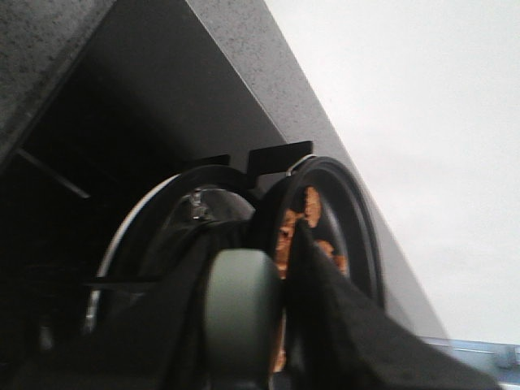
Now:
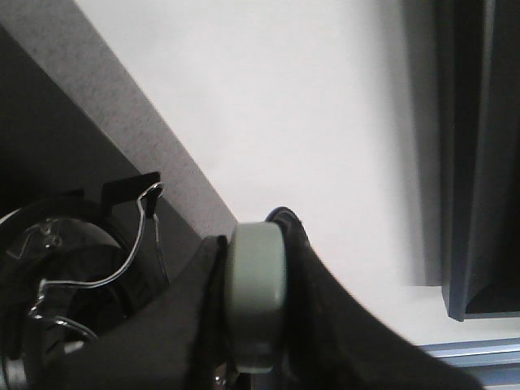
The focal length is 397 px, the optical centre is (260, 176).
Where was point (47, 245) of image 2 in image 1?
[196, 217]
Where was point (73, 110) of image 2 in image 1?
[224, 65]
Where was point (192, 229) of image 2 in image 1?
hidden
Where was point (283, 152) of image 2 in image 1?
[443, 120]
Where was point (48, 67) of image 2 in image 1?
[202, 16]
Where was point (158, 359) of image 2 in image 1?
on the gripper
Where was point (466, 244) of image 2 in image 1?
out of view
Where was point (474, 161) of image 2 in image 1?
out of view
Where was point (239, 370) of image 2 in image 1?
moved
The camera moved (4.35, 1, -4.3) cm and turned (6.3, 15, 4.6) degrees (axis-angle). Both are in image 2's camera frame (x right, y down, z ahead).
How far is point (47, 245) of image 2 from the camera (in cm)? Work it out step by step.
Match in image 1: (196, 217)
Lens distortion: small
With the camera's turn undone = (196, 217) rotated by (-6.3, -15, -4.6) degrees = (85, 277)
Shift in x = 85 - 47 = 38 px
Pixels from centre = 85 - 260 = -175 px
Depth = (focal length * move right - pixels from centre * move ahead) / shift = (397 * 4.35 - (-175) * (-4.3)) / 38 = (1726.95 - 752.5) / 38 = 974.45 / 38 = 25.6 cm
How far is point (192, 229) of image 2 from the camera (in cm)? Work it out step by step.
Match in image 1: hidden, so can't triangulate
Depth: about 47.7 cm
